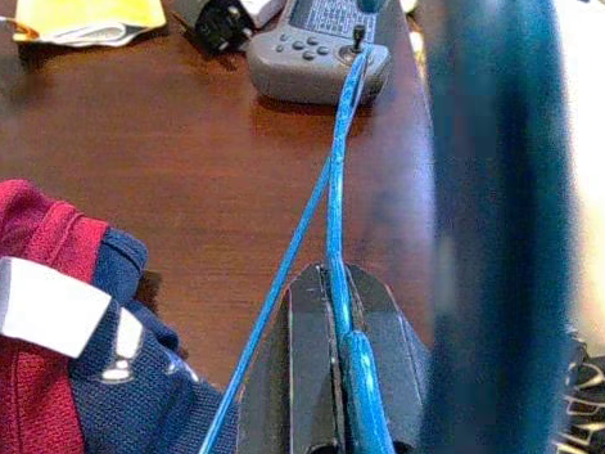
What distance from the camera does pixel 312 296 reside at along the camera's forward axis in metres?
0.088

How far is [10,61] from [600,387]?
56.3 cm

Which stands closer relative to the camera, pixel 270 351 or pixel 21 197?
pixel 270 351

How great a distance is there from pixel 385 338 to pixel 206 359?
7.08 inches

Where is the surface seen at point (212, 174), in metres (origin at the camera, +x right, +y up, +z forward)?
(-0.057, 0.033, 0.327)

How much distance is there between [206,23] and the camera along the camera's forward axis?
1.317ft

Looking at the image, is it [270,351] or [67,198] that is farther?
[67,198]

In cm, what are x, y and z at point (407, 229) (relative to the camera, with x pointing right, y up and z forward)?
(6.0, -0.1, 30.0)

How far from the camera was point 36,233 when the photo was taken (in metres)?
0.196

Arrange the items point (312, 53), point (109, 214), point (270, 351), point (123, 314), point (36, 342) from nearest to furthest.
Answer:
point (270, 351) → point (36, 342) → point (123, 314) → point (109, 214) → point (312, 53)

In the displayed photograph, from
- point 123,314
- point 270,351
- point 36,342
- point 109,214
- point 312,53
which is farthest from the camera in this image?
point 312,53

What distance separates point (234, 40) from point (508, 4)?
0.411 metres

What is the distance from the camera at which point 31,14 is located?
436mm

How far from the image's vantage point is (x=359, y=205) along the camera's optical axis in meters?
0.312

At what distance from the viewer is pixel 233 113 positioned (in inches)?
14.64

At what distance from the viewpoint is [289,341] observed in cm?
7.7

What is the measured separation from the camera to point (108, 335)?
179mm

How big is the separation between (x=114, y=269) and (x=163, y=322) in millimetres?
38

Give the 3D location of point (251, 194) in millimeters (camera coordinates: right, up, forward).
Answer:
(-31, 20, 315)

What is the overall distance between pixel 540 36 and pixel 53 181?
1.068 feet

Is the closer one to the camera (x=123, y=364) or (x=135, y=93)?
(x=123, y=364)

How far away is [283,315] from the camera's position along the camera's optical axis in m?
0.084

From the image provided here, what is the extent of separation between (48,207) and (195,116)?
0.170m
